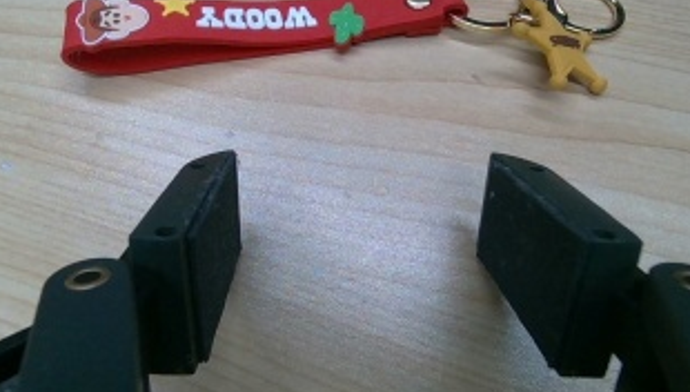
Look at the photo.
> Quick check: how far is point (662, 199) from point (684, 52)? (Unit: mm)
It's about 53 mm.
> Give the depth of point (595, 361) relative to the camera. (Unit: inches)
Depth: 2.9 in.
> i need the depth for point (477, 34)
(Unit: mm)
I'd say 141 mm.
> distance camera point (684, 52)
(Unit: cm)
14.2 cm or so.
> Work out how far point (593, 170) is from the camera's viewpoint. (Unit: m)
I'd say 0.122 m.
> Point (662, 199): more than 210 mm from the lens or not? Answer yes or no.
No
